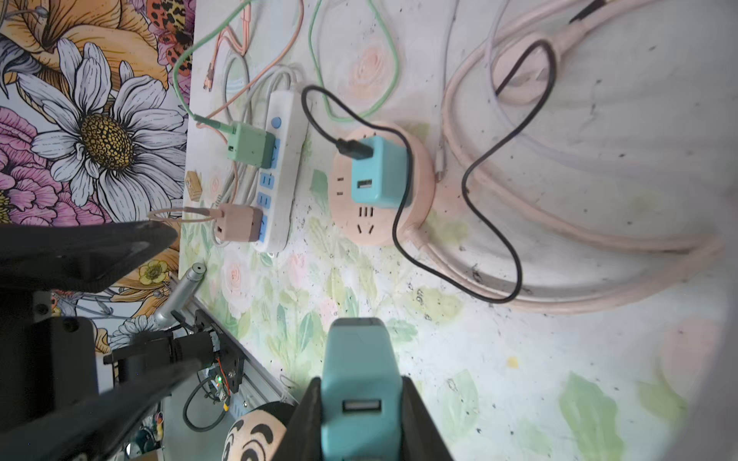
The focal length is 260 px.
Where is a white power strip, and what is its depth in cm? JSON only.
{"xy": [285, 116], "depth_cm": 30.5}
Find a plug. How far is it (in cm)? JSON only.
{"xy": [239, 223], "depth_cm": 31.6}
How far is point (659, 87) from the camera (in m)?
0.138
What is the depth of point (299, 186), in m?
0.334
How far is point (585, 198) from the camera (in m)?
0.157
